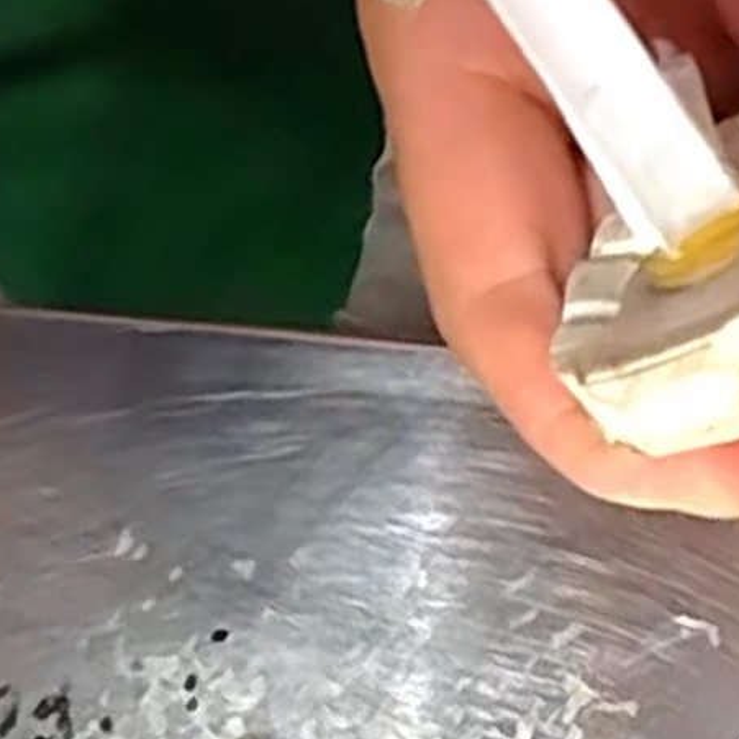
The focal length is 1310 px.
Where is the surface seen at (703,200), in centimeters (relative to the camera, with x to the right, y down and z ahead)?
(3.4, -1.7, 12.9)

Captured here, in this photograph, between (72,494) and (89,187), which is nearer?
(72,494)

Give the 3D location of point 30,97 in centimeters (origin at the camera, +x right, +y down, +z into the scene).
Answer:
(-30.5, -24.7, 120.2)

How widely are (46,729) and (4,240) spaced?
3.284 feet

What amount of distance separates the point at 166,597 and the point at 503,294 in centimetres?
11.8

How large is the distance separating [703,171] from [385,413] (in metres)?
0.126

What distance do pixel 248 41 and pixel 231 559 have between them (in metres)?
1.169

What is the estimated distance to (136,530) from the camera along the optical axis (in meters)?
0.247

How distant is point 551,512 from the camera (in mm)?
233

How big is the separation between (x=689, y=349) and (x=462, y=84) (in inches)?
1.92

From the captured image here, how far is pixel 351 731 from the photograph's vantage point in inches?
8.89

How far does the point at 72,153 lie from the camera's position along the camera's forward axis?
122.7cm

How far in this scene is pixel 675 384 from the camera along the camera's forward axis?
0.116 metres

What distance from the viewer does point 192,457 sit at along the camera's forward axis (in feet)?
0.822

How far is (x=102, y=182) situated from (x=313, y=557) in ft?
3.476

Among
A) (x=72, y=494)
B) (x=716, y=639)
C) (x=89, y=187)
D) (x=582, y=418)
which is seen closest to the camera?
(x=582, y=418)

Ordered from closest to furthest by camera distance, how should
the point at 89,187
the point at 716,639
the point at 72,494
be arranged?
the point at 716,639
the point at 72,494
the point at 89,187

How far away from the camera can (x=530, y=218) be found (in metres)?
0.146

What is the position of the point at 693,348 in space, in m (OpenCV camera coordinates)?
(0.029, -0.002, 0.115)

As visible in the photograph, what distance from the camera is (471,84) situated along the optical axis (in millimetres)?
148

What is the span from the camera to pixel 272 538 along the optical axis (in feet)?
0.791

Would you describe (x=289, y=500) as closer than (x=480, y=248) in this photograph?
No

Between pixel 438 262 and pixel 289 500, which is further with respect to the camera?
pixel 289 500
